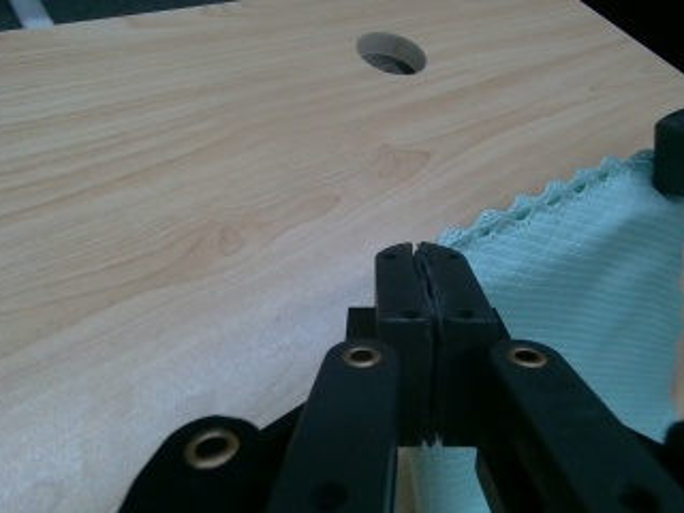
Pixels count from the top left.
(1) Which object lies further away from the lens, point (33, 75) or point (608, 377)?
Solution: point (33, 75)
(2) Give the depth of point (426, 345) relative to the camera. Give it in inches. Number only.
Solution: 3.0
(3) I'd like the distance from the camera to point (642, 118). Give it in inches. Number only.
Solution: 13.0
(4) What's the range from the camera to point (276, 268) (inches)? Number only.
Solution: 8.0
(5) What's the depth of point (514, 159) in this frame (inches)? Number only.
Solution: 10.8
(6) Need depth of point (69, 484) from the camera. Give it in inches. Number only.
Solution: 5.8
